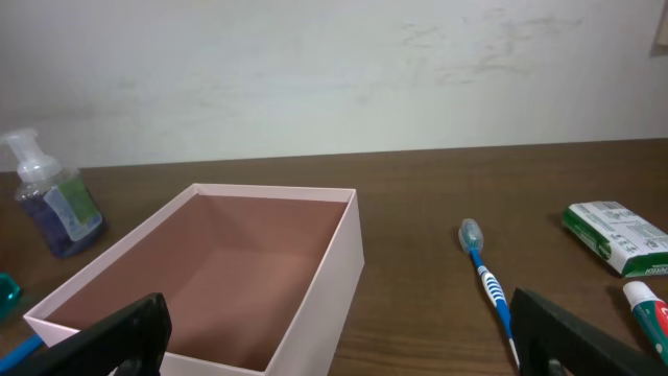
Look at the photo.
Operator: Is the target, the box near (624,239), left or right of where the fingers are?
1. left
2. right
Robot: 2
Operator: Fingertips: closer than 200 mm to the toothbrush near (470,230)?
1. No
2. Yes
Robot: 1
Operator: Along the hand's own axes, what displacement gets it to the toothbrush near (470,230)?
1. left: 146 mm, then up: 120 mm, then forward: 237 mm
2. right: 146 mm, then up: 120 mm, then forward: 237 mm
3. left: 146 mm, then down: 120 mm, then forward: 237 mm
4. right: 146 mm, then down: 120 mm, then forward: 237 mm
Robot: 4
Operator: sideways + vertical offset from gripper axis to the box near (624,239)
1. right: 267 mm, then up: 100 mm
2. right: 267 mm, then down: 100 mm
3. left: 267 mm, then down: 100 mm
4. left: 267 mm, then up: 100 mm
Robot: 2
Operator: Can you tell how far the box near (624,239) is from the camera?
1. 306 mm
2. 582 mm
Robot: 1
